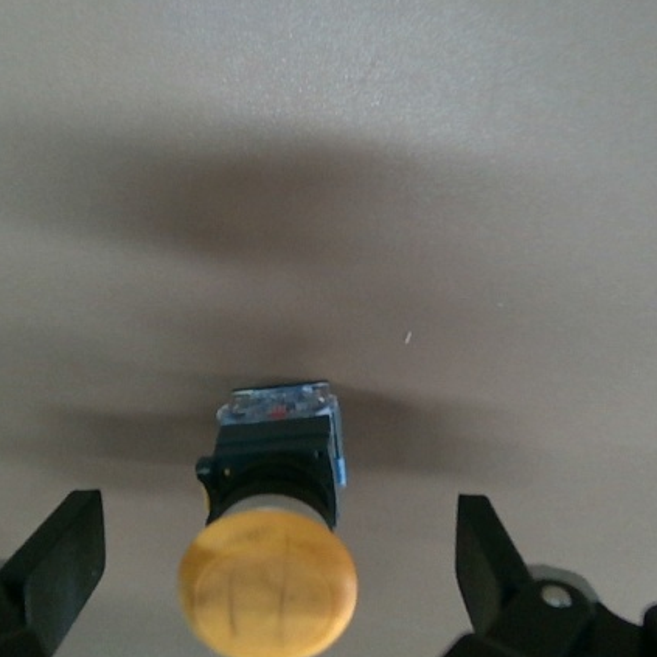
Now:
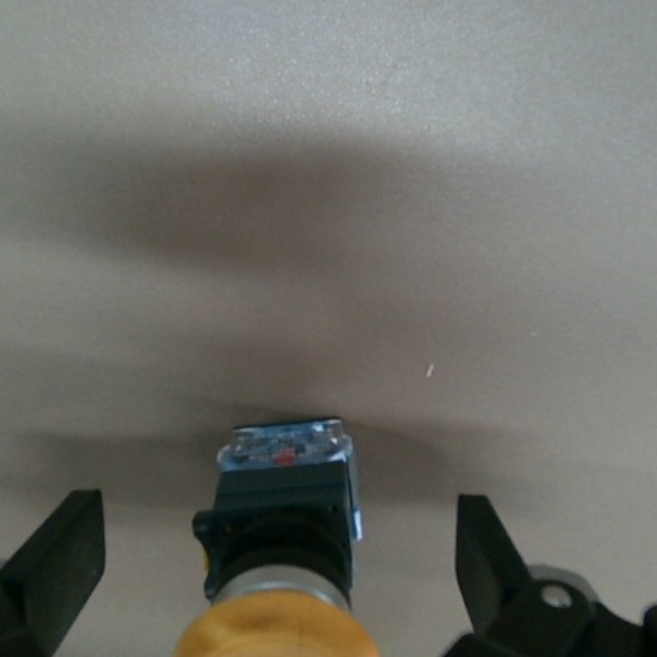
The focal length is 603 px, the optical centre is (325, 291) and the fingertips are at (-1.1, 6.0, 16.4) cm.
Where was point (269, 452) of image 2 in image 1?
[263, 410]
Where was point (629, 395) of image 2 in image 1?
[594, 367]
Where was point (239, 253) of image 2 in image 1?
[236, 237]
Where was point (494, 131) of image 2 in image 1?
[463, 121]
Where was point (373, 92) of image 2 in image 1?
[354, 87]
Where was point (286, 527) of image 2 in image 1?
[277, 467]
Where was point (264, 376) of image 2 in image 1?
[259, 345]
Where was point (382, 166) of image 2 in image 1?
[363, 154]
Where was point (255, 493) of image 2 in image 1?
[250, 442]
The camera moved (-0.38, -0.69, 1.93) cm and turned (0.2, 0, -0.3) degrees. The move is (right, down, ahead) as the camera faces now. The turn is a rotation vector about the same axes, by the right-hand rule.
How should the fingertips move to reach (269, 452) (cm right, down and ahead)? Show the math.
Same point in image 1: (263, 410)
Lens distortion: small
Without the rotation = (263, 410) rotated by (-0.2, 0, 0.3) degrees = (262, 412)
Parallax in y = 412 - 452 = -40 px
Pixels from centre = 412 - 291 = 121 px
Depth = (focal length * move down - pixels from centre * move ahead) / parallax = (603 * (-0.69) - 121 * 1.93) / (-40) = (-416.07 - 233.53) / (-40) = -649.6 / (-40) = 16.2 cm
Right of the camera = (x - centre x) * depth / focal length = (269 - 325) * 16.2 / 603 = -1.5 cm
Down from the camera = (y - centre y) * depth / focal length = (452 - 291) * 16.2 / 603 = 4.3 cm
Offset = (right, down, depth) - fingertips = (-1.5, 4.3, 16.2) - (-1.1, 6.0, 16.4) = (-0.4, -1.7, -0.2) cm
Would closing now pinch that exact spot? maybe
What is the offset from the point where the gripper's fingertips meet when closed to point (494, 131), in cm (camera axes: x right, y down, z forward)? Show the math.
Same point in image 1: (463, 121)
Lens distortion: small
Without the rotation = (463, 121) rotated by (-0.2, 0, 0.3) degrees = (464, 124)
Parallax in x = 464 - 494 = -30 px
Pixels from centre = 464 - 325 = 139 px
Depth = (focal length * move right - pixels from centre * move ahead) / parallax = (603 * (-0.38) - 139 * 1.93) / (-30) = (-229.14 - 268.27) / (-30) = -497.41 / (-30) = 16.6 cm
Right of the camera = (x - centre x) * depth / focal length = (494 - 325) * 16.6 / 603 = 4.7 cm
Down from the camera = (y - centre y) * depth / focal length = (131 - 291) * 16.6 / 603 = -4.4 cm
Offset = (right, down, depth) - fingertips = (4.7, -4.4, 16.6) - (-1.1, 6.0, 16.4) = (5.8, -10.4, 0.2) cm
Would closing now pinch that exact spot? no
